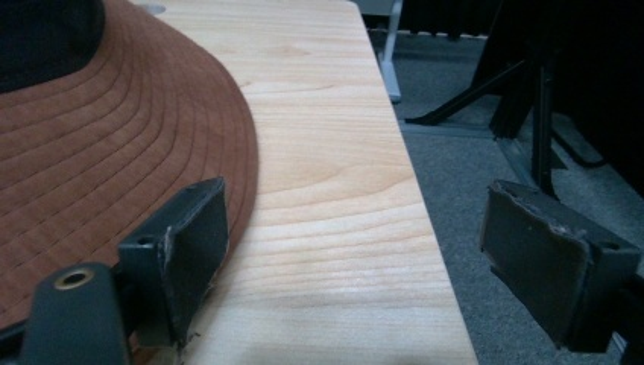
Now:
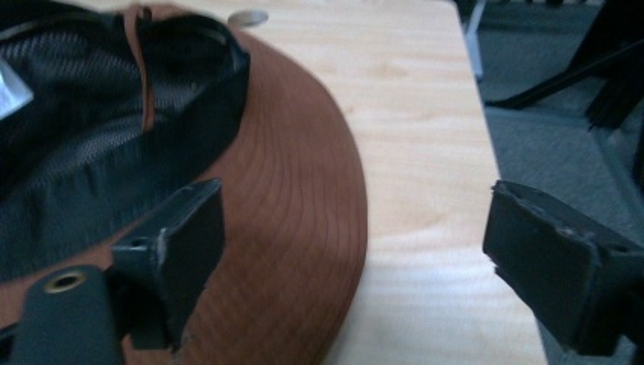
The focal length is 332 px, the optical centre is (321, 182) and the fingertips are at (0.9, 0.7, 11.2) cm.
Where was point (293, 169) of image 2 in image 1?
[166, 124]
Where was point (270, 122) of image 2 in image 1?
[140, 78]
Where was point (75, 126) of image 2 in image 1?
out of view
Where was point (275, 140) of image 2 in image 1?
[145, 95]
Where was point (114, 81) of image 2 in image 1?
out of view
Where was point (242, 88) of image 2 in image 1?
[88, 20]
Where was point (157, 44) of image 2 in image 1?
out of view
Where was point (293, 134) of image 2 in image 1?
[173, 96]
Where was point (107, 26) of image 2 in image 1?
out of view
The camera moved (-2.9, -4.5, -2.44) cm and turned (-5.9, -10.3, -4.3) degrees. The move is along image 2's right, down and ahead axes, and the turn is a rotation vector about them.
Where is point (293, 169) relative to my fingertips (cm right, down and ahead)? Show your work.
In image 1: (166, 124)
Lens distortion: small
Corrected for the turn = (166, 124) rotated by (5.9, 10.3, 4.3) degrees = (237, 84)
Shift in y = 84 − 169 = -85 px
Pixels from centre = 84 − 182 = -98 px
Depth = (focal length × move down − pixels from centre × move ahead) ÷ shift = (332 × (-4.5) − (-98) × (-2.44)) ÷ (-85) = (-1494 − 239.12) ÷ (-85) = -1733.12 ÷ (-85) = 20.4 cm
Right of the camera = (x − centre x) × depth ÷ focal length = (293 − 321) × 20.4 ÷ 332 = -1.7 cm
Down from the camera = (y − centre y) × depth ÷ focal length = (169 − 182) × 20.4 ÷ 332 = -0.8 cm
From the fingertips = (right, down, depth) − fingertips = (-1.7, -0.8, 20.4) − (0.9, 0.7, 11.2) = (-2.6, -1.5, 9.2) cm
Between the fingers? no
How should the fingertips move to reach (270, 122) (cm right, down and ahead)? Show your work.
In image 1: (140, 78)
Lens distortion: small
Corrected for the turn = (140, 78) rotated by (5.9, 10.3, 4.3) degrees = (215, 38)
Shift in y = 38 − 122 = -84 px
Pixels from centre = 38 − 182 = -144 px
Depth = (focal length × move down − pixels from centre × move ahead) ÷ shift = (332 × (-4.5) − (-144) × (-2.44)) ÷ (-84) = (-1494 − 351.36) ÷ (-84) = -1845.36 ÷ (-84) = 22.0 cm
Right of the camera = (x − centre x) × depth ÷ focal length = (270 − 321) × 22.0 ÷ 332 = -3.4 cm
Down from the camera = (y − centre y) × depth ÷ focal length = (122 − 182) × 22.0 ÷ 332 = -4.0 cm
From the fingertips = (right, down, depth) − fingertips = (-3.4, -4.0, 22.0) − (0.9, 0.7, 11.2) = (-4.3, -4.7, 10.8) cm
Between the fingers? no
